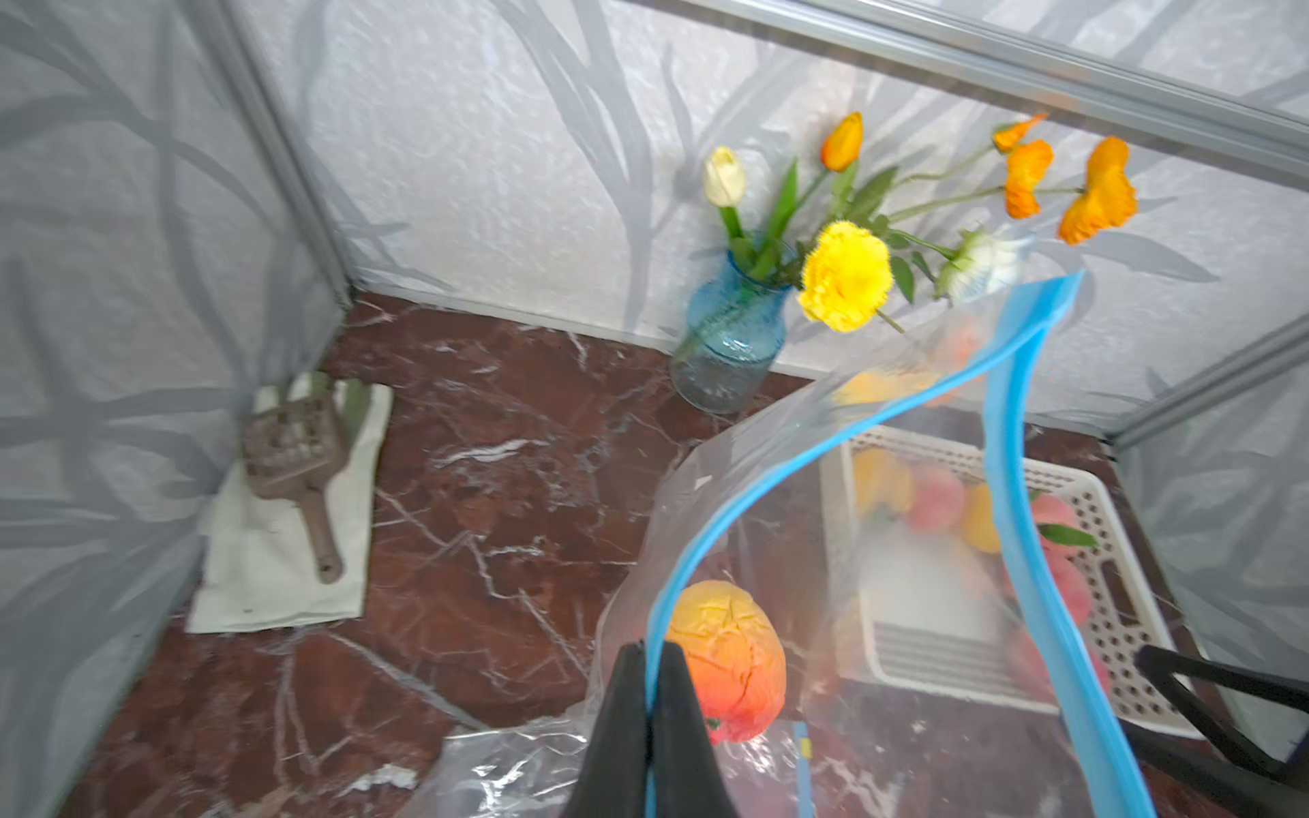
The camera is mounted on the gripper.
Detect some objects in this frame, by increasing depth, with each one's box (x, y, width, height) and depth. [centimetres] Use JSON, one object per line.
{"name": "orange flower", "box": [993, 113, 55, 40], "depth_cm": 29.3}
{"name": "orange flower", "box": [1005, 140, 49, 79], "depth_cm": 31.7}
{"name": "yellow flower", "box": [798, 221, 95, 111], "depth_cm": 35.0}
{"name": "orange flower", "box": [1059, 137, 79, 108], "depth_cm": 35.8}
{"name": "yellow flower", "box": [703, 147, 44, 61], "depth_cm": 36.3}
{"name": "yellow flower", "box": [821, 112, 43, 60], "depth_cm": 40.8}
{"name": "white flower", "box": [937, 228, 95, 75], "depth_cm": 41.1}
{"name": "white cloth", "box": [186, 384, 206, 249], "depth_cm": 41.6}
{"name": "brown spatula", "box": [242, 393, 106, 191], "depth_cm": 45.9}
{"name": "orange peach", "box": [1002, 553, 92, 73], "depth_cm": 49.4}
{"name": "blue glass vase", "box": [669, 252, 124, 162], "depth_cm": 51.4}
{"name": "orange peach", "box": [1031, 494, 52, 64], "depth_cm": 54.8}

